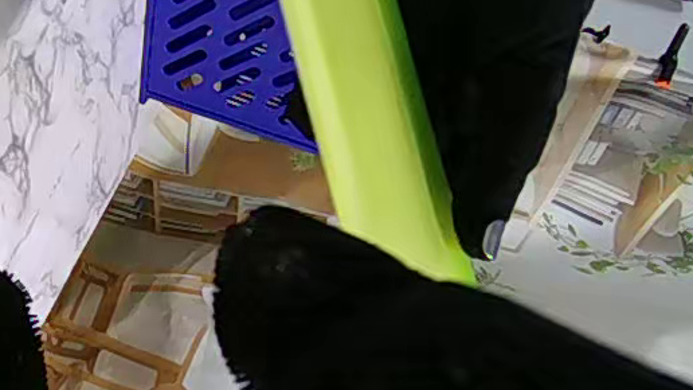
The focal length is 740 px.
Question: Camera distance of point (196, 38) in mm? Roughly is fine. Number only.
Answer: 613

Question: Camera distance of point (587, 222) in mm? Roughly is fine. Number only.
Answer: 1198

Question: Camera distance of point (224, 59) in mm? Roughly is fine. Number only.
Answer: 629

Question: Camera distance of point (69, 187) in mm? Roughly is fine. Number only.
Answer: 531

Question: Camera distance of point (669, 334) in mm? Roughly is fine. Number only.
Answer: 1049

Question: Camera distance of point (556, 289) in mm? Roughly is fine. Number only.
Answer: 1085

Question: Let me know the depth of point (78, 184). (Unit: mm) Roughly is fine. Number only.
Answer: 552

Question: What's the as-the-crow-flies distance from point (669, 334) to point (196, 38) in mm? Roughly is fine. Number only.
Answer: 750

